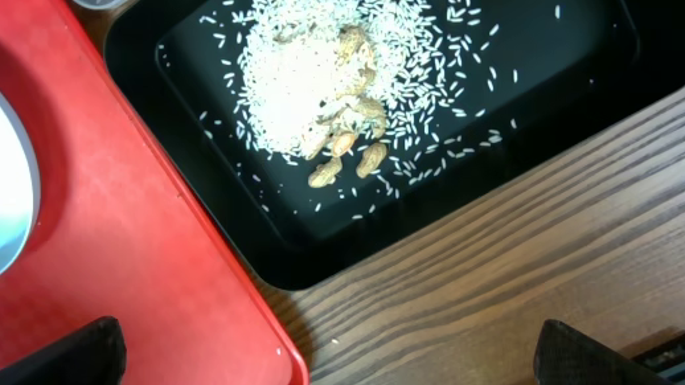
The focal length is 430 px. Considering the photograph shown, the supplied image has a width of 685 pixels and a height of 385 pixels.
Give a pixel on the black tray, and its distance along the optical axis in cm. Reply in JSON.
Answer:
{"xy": [626, 36], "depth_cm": 24.5}

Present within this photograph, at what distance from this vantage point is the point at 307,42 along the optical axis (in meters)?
0.249

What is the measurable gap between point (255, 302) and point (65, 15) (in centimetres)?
21.9

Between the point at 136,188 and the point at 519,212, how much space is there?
258 mm

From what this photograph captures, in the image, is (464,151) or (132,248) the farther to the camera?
(132,248)

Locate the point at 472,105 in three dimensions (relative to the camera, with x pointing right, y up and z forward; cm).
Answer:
(7.9, 5.3, 26.1)

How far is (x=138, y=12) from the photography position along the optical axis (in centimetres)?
22.4

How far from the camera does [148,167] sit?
28.6 cm

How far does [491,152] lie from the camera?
269 millimetres

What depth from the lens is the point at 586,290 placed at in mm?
299

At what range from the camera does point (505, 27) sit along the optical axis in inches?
9.69

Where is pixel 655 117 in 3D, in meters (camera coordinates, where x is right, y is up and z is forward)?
(0.187, 0.045, 0.259)

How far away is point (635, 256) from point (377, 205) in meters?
0.174

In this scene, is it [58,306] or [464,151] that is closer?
[464,151]

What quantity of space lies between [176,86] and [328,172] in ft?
0.364

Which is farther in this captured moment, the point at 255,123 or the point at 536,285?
the point at 536,285

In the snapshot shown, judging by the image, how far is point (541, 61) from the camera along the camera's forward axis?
0.825 ft

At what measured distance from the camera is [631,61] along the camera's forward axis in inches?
9.80
